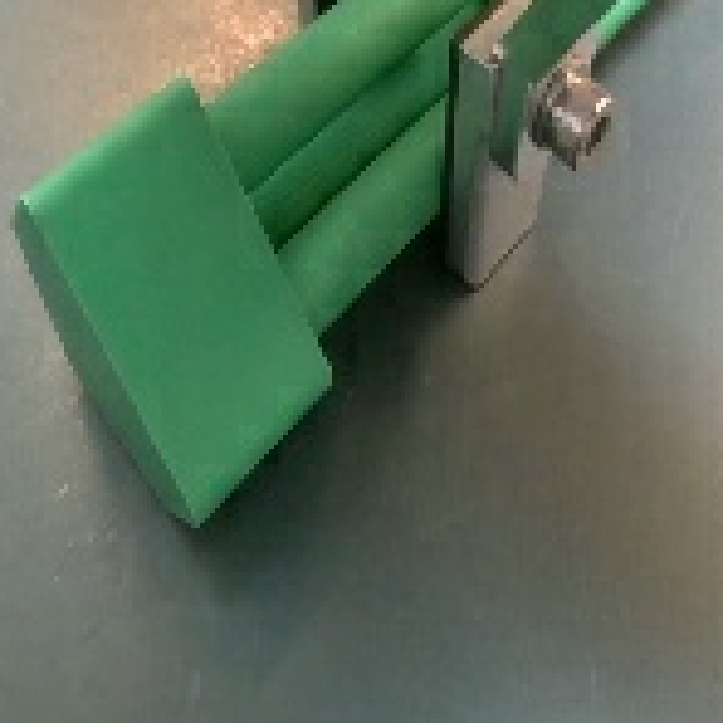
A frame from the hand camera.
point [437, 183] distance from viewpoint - 0.143m.
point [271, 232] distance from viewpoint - 0.135m.
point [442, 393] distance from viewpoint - 0.131m.
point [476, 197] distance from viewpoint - 0.133m.
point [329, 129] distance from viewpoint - 0.140m.
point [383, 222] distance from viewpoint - 0.136m.
